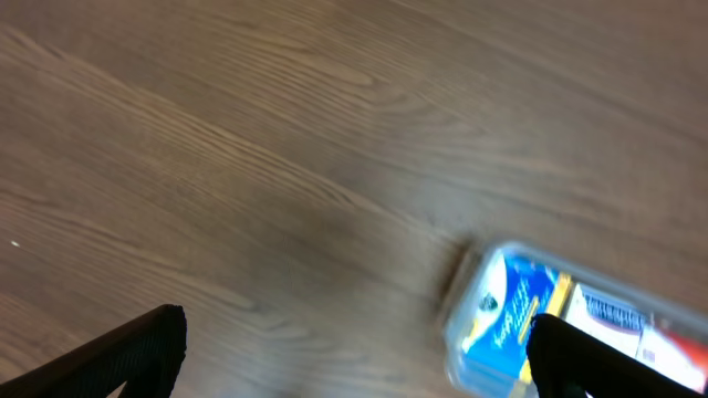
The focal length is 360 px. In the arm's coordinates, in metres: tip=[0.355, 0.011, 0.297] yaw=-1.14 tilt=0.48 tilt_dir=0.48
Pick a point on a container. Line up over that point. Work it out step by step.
Container: at (524, 283)
Going straight down, the gripper lands at: (360, 237)
Gap right in the image: about 0.165 m
Gap up in the image: about -0.042 m
Image right, in the arm's axes = (cos(yaw), sin(yaw)) = (cos(-1.14), sin(-1.14)) = (0.418, -0.909)
Image up, in the arm's axes = (-sin(yaw), cos(yaw)) = (0.909, 0.418)
Move = gap right * image right + gap up * image up = 0.165 * (0.418, -0.909) + (-0.042) * (0.909, 0.418) = (0.031, -0.168) m
New position = tip + move = (0.355, 0.011) + (0.031, -0.168) = (0.386, -0.157) m
Length of the move = sqrt(0.031^2 + (-0.168)^2) = 0.171 m
Already lined up (within 0.02 m)? 0.171 >= 0.02, so no
